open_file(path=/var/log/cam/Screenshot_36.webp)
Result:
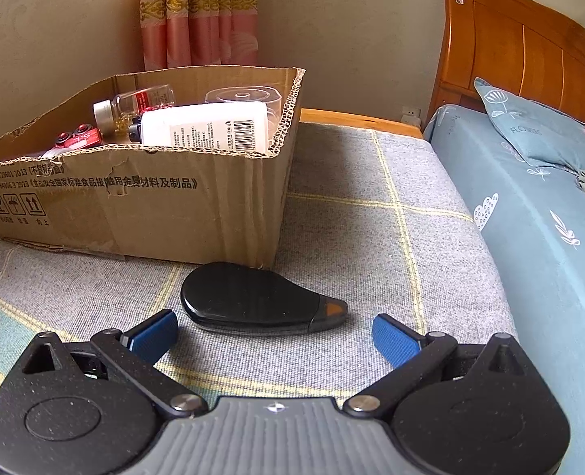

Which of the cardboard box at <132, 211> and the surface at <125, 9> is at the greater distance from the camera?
the surface at <125, 9>
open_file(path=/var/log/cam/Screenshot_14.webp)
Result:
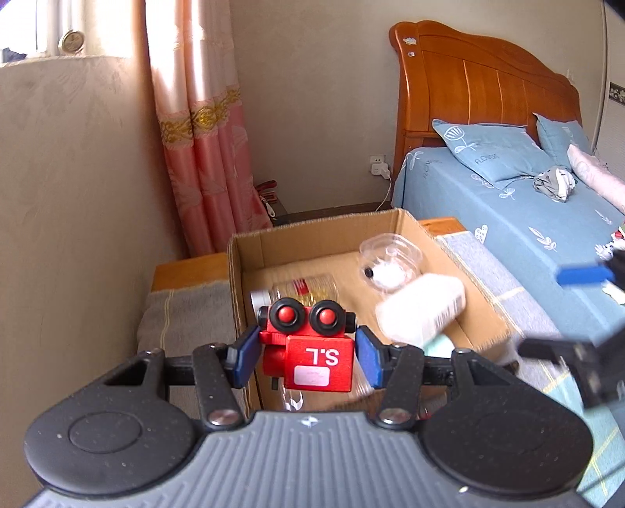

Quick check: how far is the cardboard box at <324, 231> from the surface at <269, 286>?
about 104 millimeters
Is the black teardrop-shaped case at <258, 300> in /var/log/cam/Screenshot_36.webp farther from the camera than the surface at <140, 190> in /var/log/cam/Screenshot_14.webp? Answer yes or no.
no
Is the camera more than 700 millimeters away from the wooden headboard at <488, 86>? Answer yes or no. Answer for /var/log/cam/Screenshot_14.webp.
yes
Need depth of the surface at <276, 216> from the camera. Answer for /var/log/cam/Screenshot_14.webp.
about 1192 millimeters
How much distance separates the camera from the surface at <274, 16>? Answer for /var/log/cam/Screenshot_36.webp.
about 964 millimeters
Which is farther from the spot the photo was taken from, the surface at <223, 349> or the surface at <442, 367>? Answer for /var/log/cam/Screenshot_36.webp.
the surface at <223, 349>
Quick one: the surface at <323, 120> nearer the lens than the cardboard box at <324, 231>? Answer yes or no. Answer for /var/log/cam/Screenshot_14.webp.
no
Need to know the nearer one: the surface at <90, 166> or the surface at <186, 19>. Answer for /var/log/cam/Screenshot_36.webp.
the surface at <90, 166>
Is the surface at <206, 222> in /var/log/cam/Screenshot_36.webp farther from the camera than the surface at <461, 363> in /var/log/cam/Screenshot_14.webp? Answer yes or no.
yes
